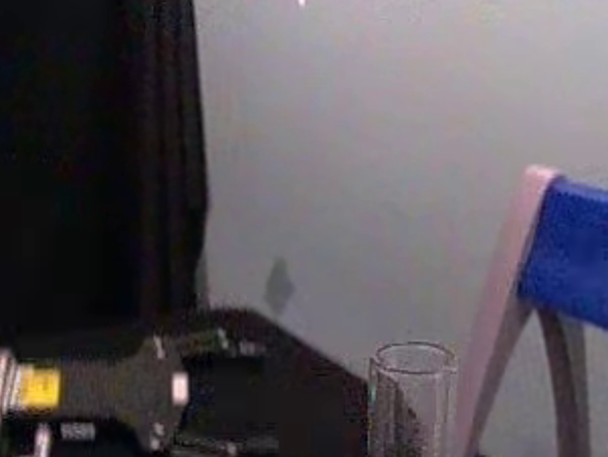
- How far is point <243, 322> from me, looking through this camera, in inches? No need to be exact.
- 38 inches.
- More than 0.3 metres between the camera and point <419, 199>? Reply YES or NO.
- YES.
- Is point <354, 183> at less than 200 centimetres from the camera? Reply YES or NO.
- YES.
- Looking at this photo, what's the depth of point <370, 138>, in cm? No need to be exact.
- 76 centimetres.
